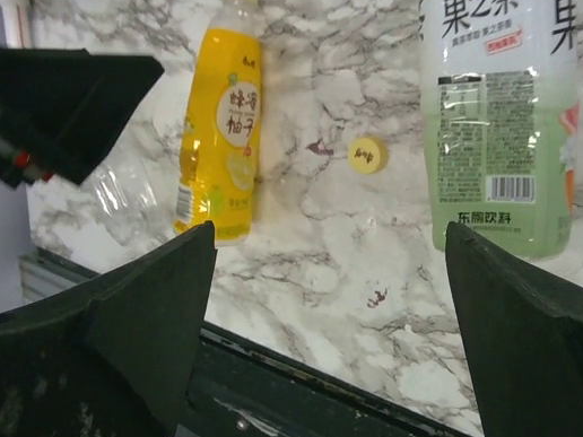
**If the image were wrongly displayed as its mirror image, which way would one look from the yellow cap seen at (366, 154) to find the bottle seen at (498, 101), right or left?**
left

**If this photo were printed mirror-reversed across a two-page spread, which page would the bottle seen at (498, 101) be on, right or left?**
left

**Rebuilding this photo as paper cutout layers, should the yellow cap seen at (366, 154) be placed behind the bottle seen at (498, 101)?**
yes

**A laser rangefinder at the camera fires one pulse that strikes both the bottle seen at (498, 101) and the yellow cap seen at (366, 154). Does the reflection off the bottle seen at (498, 101) come back earlier?**
yes

